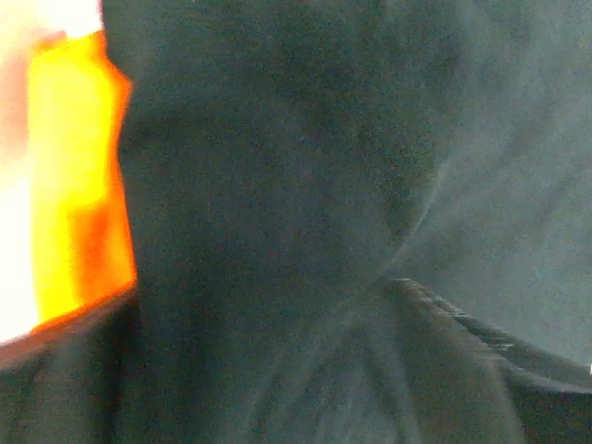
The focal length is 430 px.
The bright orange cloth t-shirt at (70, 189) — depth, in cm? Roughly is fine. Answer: 11 centimetres
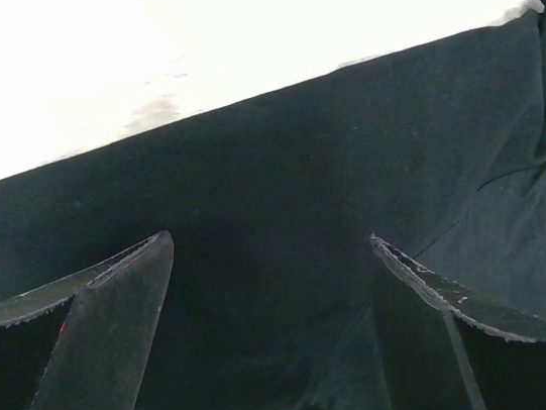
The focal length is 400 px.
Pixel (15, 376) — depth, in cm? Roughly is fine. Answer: 7 centimetres
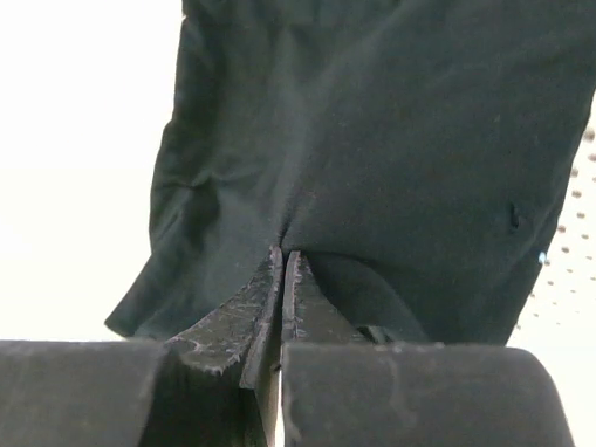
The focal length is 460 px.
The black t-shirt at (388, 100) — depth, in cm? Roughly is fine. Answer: 22 centimetres
